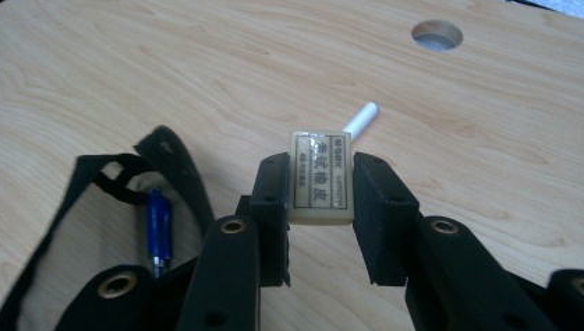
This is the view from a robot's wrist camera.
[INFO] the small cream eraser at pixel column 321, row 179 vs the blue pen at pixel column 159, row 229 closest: The small cream eraser.
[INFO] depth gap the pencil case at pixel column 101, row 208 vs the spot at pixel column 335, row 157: 12.4 centimeters.
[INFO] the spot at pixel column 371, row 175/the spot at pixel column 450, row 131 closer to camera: The spot at pixel column 371, row 175.
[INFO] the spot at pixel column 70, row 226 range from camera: 23.5 centimeters.
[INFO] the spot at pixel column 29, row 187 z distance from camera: 25.8 centimeters.
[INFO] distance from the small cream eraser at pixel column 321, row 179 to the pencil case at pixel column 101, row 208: 21.1 centimeters.
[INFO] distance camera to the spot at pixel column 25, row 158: 27.5 centimeters.
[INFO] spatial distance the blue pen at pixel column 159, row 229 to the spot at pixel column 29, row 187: 13.6 centimeters.
